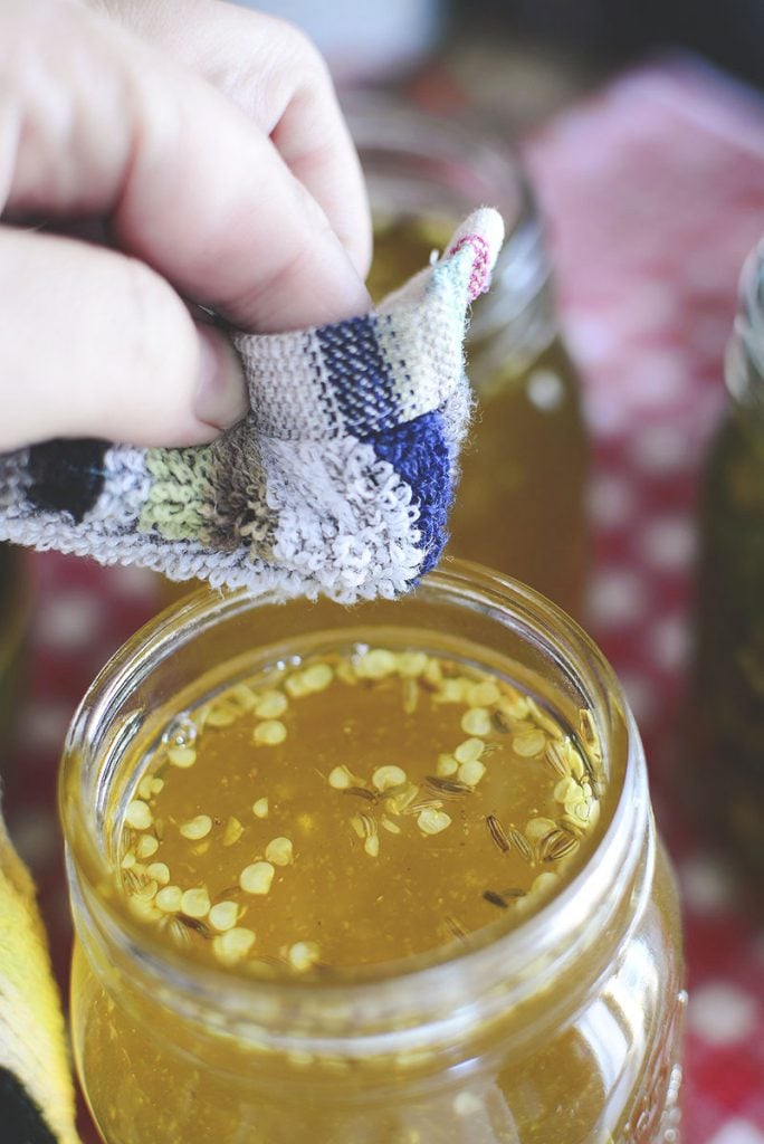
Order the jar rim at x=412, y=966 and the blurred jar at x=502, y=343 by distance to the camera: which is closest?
That would be the jar rim.
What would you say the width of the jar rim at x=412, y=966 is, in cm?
Something like 8.8 centimetres.
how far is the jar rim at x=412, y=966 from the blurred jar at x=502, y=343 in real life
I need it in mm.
It comes to 208 millimetres.
